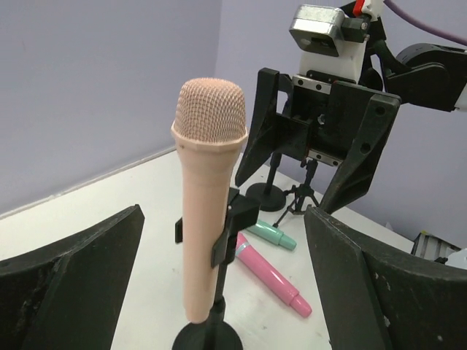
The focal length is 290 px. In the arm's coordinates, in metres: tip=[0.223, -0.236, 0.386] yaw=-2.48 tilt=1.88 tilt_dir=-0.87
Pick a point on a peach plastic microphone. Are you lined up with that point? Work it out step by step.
Peach plastic microphone: at (209, 133)
Spot straight below the gripper: below the picture
Gap right in the picture ≈ -0.012 m
Gap up in the picture ≈ 0.038 m
Picture right, in the arm's axes = (cos(yaw), sin(yaw)) = (cos(-2.48), sin(-2.48)) = (-0.789, -0.614)
Picture up, in the arm's axes = (-sin(yaw), cos(yaw)) = (0.614, -0.789)
Move = gap right · picture right + gap up · picture up = -0.012 · (-0.789, -0.614) + 0.038 · (0.614, -0.789) = (0.033, -0.023) m
Target = tip + move = (0.223, -0.236) + (0.033, -0.023) = (0.256, -0.259) m
Distance to move = √(0.033² + (-0.023)²) = 0.040 m
Lined up (within 0.02 m)? 0.040 ≥ 0.02, so no
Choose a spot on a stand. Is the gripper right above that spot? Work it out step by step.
Stand: at (213, 335)
Spot straight below the gripper: below the picture
Gap right in the picture ≈ 0.016 m
Gap up in the picture ≈ 0.109 m
Picture right, in the arm's axes = (cos(yaw), sin(yaw)) = (cos(-2.48), sin(-2.48)) = (-0.789, -0.614)
Picture up, in the arm's axes = (-sin(yaw), cos(yaw)) = (0.614, -0.789)
Move = gap right · picture right + gap up · picture up = 0.016 · (-0.789, -0.614) + 0.109 · (0.614, -0.789) = (0.054, -0.096) m
Target = tip + move = (0.223, -0.236) + (0.054, -0.096) = (0.277, -0.332) m
Distance to move = √(0.054² + (-0.096)²) = 0.110 m
Lined up (within 0.02 m)? 0.110 ≥ 0.02, so no
